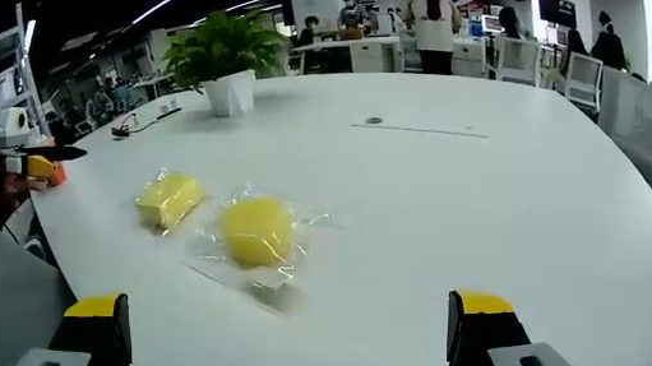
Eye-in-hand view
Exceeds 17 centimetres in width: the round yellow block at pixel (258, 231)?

No

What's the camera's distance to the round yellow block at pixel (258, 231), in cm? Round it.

I'd say 26 centimetres.

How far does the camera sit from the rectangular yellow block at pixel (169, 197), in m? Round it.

About 0.36 metres.

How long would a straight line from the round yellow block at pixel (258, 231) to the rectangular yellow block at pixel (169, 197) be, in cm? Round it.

Straight line: 17 centimetres.

